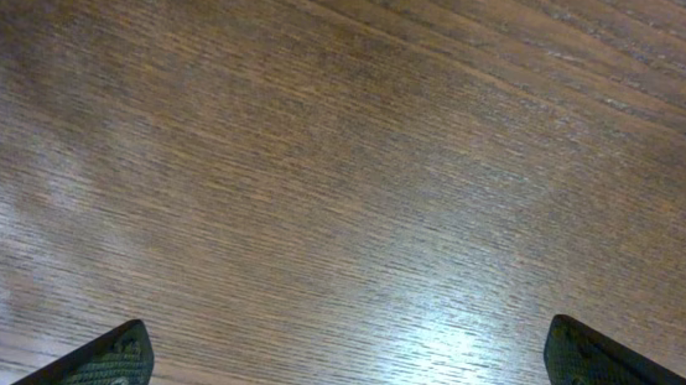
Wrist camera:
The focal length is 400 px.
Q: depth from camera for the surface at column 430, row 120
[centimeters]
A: The surface at column 430, row 120 lies at roughly 12.9 cm from the camera.
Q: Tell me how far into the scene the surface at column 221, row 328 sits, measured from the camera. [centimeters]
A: The estimated depth of the surface at column 221, row 328 from the camera is 15.4 cm.
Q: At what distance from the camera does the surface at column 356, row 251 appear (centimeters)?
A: Along the camera's viewing axis, the surface at column 356, row 251 is 14.4 cm out.
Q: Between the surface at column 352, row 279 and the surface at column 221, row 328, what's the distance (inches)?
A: From the surface at column 352, row 279 to the surface at column 221, row 328 it is 2.1 in.
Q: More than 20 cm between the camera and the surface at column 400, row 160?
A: No.
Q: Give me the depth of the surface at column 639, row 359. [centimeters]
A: The camera sees the surface at column 639, row 359 at a depth of 6.9 cm.
